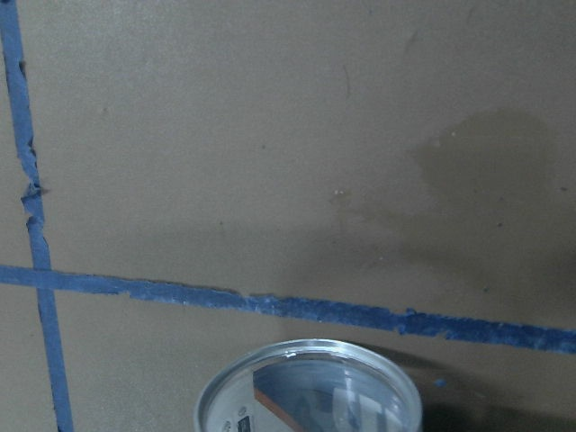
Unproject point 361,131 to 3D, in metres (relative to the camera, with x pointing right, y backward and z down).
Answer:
(0.027, -0.156, -0.032)

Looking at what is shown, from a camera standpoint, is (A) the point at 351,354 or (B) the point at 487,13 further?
(A) the point at 351,354

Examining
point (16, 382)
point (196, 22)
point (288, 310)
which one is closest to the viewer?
point (196, 22)

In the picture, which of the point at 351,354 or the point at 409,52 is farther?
the point at 351,354

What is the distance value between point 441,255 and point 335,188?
4.8 cm

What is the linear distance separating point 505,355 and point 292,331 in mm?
86

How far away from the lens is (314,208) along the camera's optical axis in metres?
0.17

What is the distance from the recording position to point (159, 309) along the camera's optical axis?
0.636ft

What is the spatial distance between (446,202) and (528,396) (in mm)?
87

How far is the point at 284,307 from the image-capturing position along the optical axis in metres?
0.18

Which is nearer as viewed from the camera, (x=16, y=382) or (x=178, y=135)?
(x=178, y=135)

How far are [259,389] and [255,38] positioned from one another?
0.14m

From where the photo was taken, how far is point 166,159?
0.574 feet

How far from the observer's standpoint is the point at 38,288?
20.6 centimetres

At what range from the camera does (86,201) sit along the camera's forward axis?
0.617 ft

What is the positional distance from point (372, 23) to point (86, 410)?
0.749 ft

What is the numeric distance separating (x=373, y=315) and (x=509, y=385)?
60mm

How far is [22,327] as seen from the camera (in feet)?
0.70

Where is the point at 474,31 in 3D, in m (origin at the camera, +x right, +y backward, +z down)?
(0.063, -0.141, -0.063)

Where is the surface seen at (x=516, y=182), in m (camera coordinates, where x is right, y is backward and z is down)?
(0.081, -0.150, -0.013)

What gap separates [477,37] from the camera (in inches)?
5.56

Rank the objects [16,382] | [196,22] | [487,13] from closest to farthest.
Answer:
[487,13], [196,22], [16,382]

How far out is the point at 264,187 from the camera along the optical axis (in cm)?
16.9
